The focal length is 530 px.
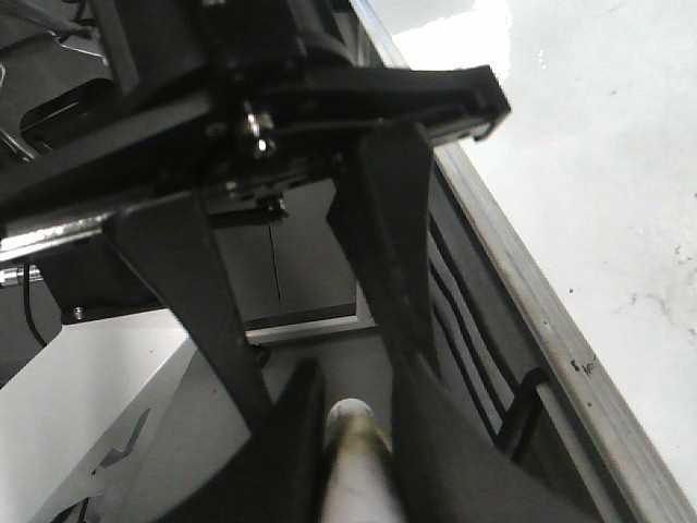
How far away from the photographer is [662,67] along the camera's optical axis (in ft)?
0.958

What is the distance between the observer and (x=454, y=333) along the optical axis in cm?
55.0

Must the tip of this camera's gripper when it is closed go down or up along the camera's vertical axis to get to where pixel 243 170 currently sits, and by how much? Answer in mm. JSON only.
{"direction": "up", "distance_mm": 54}

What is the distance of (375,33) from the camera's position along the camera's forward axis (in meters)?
0.598

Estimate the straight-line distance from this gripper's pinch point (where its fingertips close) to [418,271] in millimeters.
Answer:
39

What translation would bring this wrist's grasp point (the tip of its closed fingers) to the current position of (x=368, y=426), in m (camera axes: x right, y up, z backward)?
(0.002, -0.001, 0.019)

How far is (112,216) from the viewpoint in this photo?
0.428 feet

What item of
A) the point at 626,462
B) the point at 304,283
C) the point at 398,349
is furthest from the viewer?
the point at 304,283

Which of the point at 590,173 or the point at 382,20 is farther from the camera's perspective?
the point at 382,20

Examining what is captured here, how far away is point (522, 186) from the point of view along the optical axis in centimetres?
34.0

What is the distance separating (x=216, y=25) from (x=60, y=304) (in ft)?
1.187

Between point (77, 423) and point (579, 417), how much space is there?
12.45 inches

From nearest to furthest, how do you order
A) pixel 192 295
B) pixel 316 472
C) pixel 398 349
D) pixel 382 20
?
1. pixel 316 472
2. pixel 192 295
3. pixel 398 349
4. pixel 382 20

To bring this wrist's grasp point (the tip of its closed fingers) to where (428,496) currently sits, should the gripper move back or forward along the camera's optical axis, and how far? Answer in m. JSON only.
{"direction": "back", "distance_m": 0.053}

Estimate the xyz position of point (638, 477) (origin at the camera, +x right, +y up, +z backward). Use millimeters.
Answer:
(119, -95, -224)

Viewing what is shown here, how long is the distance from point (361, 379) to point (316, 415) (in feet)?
3.935

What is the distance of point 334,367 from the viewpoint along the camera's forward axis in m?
1.300

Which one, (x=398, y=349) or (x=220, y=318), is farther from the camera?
(x=398, y=349)

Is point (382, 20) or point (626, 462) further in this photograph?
point (382, 20)

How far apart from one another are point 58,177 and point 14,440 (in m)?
0.314

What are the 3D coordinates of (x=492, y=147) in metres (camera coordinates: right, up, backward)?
(0.098, 0.072, -0.376)

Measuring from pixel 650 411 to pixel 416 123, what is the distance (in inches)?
6.90

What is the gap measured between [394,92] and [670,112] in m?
0.206

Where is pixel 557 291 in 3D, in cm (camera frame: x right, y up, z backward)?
(11.1, -2.2, -29.1)

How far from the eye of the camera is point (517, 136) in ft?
1.183

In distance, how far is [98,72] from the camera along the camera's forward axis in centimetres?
34.8

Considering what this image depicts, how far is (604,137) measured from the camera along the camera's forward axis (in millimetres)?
305
